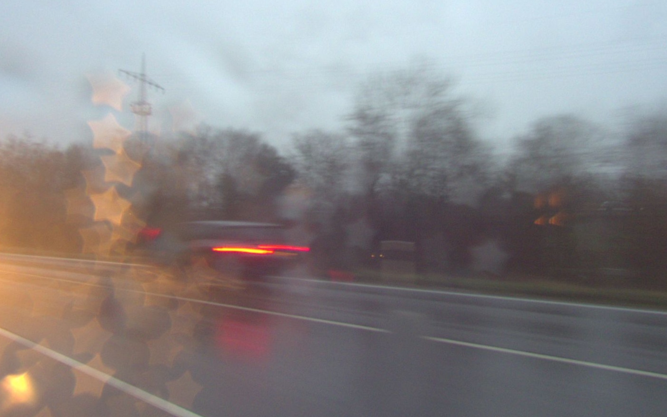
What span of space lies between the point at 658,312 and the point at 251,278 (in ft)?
23.8

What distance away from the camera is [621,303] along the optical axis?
8.41 meters

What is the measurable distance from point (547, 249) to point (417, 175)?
10379 millimetres

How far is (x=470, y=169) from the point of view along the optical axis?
2067 cm

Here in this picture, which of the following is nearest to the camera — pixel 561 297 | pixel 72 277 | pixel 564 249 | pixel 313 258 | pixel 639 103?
pixel 561 297

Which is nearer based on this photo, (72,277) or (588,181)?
(72,277)

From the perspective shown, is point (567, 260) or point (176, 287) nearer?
point (176, 287)

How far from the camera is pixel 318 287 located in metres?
10.4

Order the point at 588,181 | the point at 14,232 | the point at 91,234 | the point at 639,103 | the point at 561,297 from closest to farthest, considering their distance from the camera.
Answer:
the point at 561,297
the point at 588,181
the point at 639,103
the point at 91,234
the point at 14,232

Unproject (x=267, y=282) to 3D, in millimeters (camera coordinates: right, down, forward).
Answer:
(-1339, 1458, 9554)

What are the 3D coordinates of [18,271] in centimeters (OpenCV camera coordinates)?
(-1054, 205, 1576)

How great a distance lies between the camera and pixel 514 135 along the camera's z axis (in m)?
26.8

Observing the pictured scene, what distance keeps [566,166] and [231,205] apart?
829 inches

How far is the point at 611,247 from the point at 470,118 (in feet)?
28.0

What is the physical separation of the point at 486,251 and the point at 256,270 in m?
9.55

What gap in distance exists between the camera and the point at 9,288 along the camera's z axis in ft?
36.8

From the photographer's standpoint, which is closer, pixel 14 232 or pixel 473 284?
pixel 473 284

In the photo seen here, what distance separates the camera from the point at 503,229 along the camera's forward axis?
1657 cm

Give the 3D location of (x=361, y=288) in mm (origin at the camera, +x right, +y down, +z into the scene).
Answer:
(585, 1616, 9851)

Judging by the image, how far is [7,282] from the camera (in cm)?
1225

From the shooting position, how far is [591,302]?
357 inches

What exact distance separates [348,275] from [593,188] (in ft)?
35.9

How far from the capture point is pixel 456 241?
20.0m
